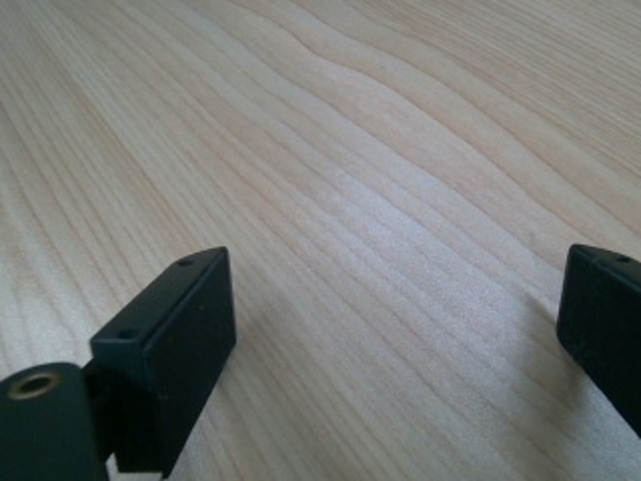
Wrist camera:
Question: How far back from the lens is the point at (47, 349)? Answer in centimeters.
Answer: Roughly 10.7 cm from the viewpoint.

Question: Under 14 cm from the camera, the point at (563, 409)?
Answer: yes

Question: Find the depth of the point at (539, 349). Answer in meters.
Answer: Roughly 0.098 m from the viewpoint.

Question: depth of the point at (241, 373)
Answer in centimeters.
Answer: 10.1 cm.

